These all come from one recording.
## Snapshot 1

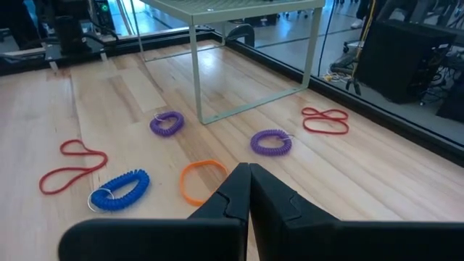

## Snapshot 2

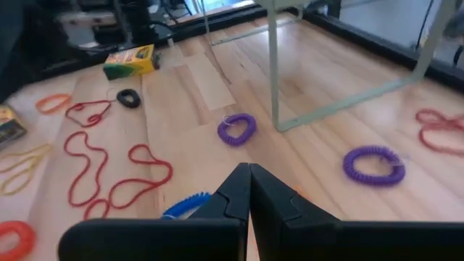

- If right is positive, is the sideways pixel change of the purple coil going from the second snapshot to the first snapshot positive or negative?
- Negative
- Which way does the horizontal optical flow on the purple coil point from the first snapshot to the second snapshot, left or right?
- Right
